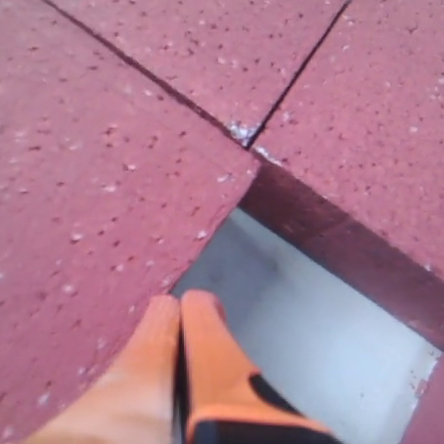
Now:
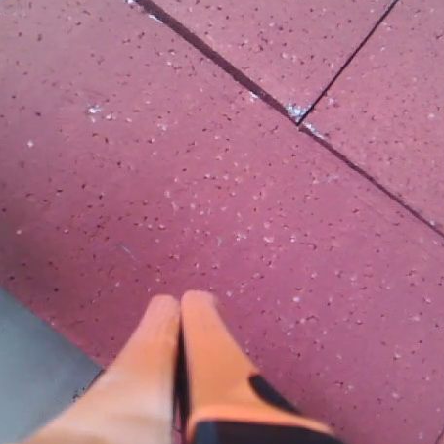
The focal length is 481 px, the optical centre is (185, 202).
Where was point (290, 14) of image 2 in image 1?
[226, 7]
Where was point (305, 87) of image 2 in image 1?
[251, 100]
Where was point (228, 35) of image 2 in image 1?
[145, 36]
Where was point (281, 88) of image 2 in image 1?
[220, 102]
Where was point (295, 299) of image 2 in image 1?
hidden
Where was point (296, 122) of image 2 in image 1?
[244, 146]
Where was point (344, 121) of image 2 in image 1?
[305, 142]
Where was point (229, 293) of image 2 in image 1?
hidden
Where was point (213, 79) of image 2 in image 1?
[129, 94]
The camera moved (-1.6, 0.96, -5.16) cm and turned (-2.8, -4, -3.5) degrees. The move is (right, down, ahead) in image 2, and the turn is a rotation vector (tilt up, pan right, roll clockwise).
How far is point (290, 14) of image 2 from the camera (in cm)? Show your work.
Match in image 1: (226, 7)
Lens distortion: small
Corrected for the turn = (226, 7) rotated by (2.8, 4, 3.5) degrees = (274, -19)
Shift in y = -19 - 14 = -33 px
Pixels from centre = -19 - 202 = -221 px
Depth = (focal length × move down - pixels from centre × move ahead) / shift = (481 × 0.96 - (-221) × (-5.16)) / (-33) = (461.76 - 1140.36) / (-33) = -678.6 / (-33) = 20.6 cm
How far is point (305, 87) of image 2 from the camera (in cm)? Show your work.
Match in image 1: (251, 100)
Lens distortion: small
Corrected for the turn = (251, 100) rotated by (2.8, 4, 3.5) degrees = (294, 79)
Shift in x = 294 - 305 = -11 px
Pixels from centre = 294 - 185 = 109 px
Depth = (focal length × move right - pixels from centre × move ahead) / shift = (481 × (-1.6) - 109 × (-5.16)) / (-11) = (-769.6 - (-562.44)) / (-11) = -207.16 / (-11) = 18.8 cm
